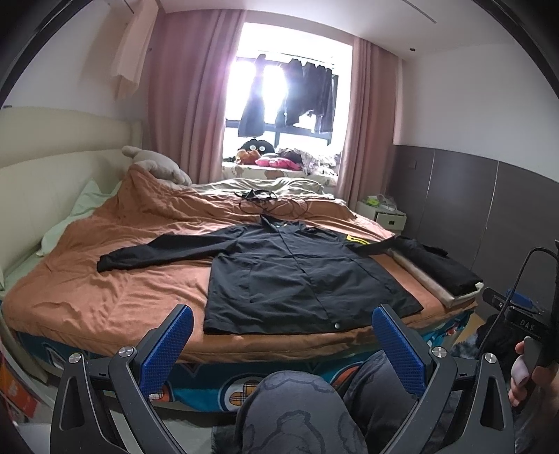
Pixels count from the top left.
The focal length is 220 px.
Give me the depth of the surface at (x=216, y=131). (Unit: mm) Estimated at 1623 mm.
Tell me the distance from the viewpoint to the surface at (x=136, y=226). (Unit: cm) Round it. 84 cm from the camera.
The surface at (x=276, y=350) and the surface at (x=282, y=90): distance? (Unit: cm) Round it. They're about 260 cm apart.
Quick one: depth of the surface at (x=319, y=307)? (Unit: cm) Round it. 48 cm, roughly.
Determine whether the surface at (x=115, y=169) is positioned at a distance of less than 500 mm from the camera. No.
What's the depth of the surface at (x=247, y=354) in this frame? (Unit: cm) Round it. Its depth is about 38 cm.
